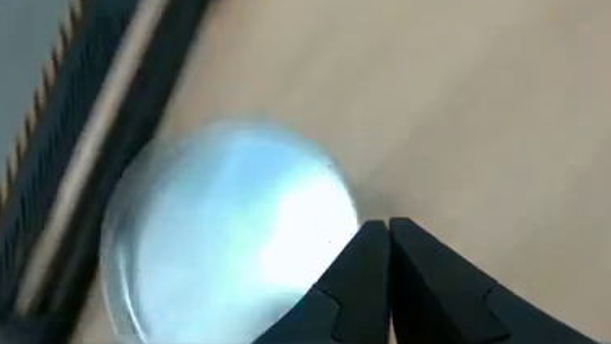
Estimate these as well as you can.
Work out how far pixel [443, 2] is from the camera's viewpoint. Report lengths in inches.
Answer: 8.7 inches
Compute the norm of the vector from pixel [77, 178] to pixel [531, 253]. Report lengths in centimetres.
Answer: 23.2 centimetres
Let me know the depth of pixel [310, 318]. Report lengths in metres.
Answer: 0.065 metres
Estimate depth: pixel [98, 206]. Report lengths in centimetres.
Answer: 29.6 centimetres
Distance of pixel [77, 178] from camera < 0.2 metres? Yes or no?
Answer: No
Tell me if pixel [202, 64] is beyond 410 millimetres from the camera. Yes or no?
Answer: No
